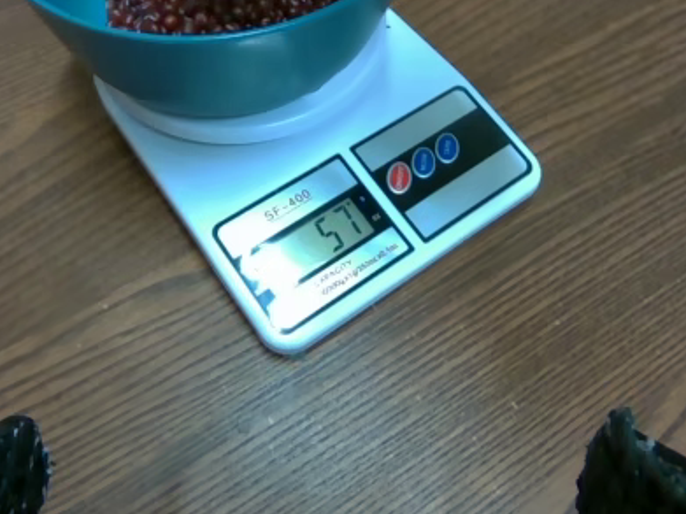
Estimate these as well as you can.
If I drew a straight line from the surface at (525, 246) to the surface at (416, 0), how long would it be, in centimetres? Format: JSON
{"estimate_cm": 16.7}

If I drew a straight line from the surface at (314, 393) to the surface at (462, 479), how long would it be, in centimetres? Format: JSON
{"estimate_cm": 6.5}

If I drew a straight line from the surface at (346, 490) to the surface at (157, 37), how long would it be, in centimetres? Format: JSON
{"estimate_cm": 17.2}

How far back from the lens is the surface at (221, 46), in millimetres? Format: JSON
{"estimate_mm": 178}

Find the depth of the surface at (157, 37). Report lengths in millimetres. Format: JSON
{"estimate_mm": 174}

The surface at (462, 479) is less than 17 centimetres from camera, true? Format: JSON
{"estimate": false}

